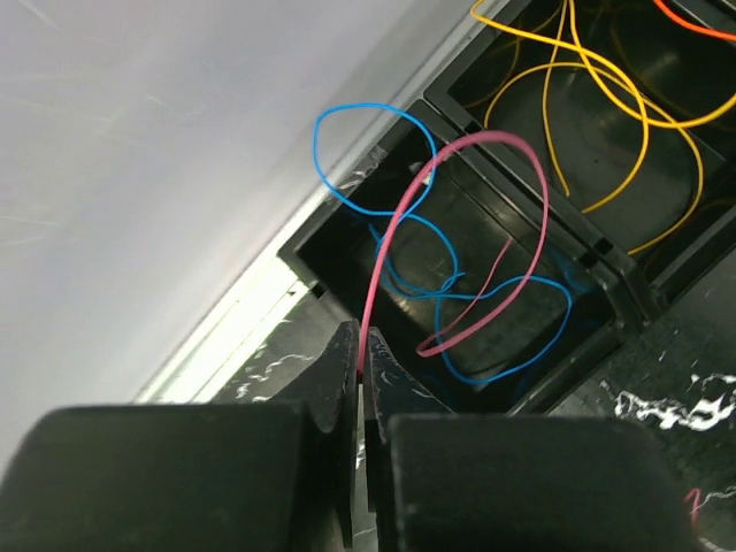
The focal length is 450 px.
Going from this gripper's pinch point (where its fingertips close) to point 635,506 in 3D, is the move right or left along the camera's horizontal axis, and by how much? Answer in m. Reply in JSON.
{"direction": "right", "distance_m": 0.020}

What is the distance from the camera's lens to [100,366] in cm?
33.4

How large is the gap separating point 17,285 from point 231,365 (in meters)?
0.162

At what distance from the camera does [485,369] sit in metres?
0.303

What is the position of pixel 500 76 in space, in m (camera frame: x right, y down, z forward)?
(0.084, -0.131, 0.287)

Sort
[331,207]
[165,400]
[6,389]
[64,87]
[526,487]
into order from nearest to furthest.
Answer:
[526,487] → [64,87] → [331,207] → [6,389] → [165,400]

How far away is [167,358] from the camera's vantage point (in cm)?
37.0

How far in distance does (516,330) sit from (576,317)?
3.8 cm

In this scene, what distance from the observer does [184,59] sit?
0.196 metres

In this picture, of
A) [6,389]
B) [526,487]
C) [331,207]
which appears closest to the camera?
[526,487]

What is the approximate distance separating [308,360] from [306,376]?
0.246m

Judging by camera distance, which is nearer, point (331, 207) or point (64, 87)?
point (64, 87)

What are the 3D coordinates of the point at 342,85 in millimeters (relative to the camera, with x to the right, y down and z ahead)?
(-19, -132, 303)

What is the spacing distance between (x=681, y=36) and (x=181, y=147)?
0.868ft

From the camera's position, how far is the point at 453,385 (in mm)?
305

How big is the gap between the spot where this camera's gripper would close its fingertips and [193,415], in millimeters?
117

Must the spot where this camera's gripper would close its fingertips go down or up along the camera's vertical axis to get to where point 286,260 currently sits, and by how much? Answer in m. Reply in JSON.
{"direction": "up", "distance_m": 0.031}

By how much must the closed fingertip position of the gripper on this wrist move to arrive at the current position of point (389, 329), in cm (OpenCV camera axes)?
(1.6, 1.5, 16.8)

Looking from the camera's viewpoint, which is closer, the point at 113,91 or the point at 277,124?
the point at 113,91

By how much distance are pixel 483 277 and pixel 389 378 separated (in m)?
0.223

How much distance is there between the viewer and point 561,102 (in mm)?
297

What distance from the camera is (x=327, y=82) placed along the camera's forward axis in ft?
0.940

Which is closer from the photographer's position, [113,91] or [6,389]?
[113,91]

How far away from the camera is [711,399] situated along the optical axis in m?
0.274

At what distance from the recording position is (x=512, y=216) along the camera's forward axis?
11.70 inches

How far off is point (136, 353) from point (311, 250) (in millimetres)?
197

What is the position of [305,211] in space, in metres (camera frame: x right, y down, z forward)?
(-0.055, -0.059, 0.385)
